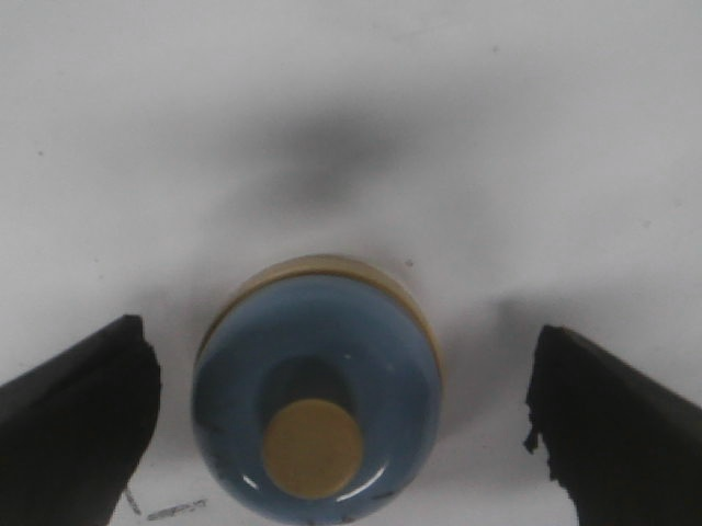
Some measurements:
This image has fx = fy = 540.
Measured from the camera, pixel (500, 260) is 14.9 centimetres away.
The distance from the camera to pixel (101, 421) is 8.5 centimetres.
Along the camera's viewing axis, pixel (464, 101) is 14.6 centimetres out.
The depth of pixel (463, 195) is 14.7 centimetres.
The front-to-back separation from pixel (301, 329) back to pixel (624, 80) is 3.2 centimetres.
Judging by eye, pixel (541, 95) is 14.6 centimetres from the camera.
